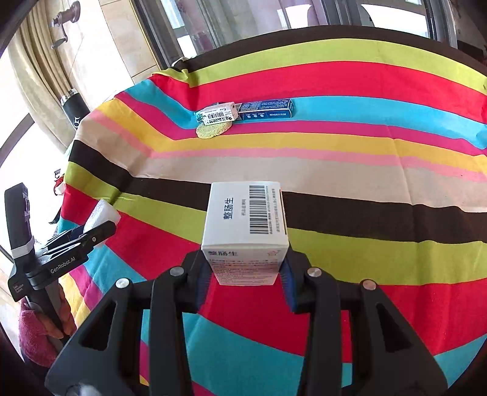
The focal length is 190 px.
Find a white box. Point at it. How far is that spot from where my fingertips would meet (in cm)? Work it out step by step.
Where the fingertips would meet: at (247, 242), depth ≈ 12.9 cm
White box: at (245, 225), depth ≈ 9.3 cm
Forward = object depth - fingertip depth = 9.3 - 12.9 = -3.6 cm
Right of the fingertips ≈ -0.2 cm
Down from the fingertips ≈ -1.9 cm
Distance = √(forward² + right² + down²) = √((-3.6)² + (-0.2)² + (-1.9)²) = 4.1 cm
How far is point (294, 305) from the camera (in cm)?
6.6
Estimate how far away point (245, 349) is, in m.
0.105
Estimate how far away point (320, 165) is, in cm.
21.8
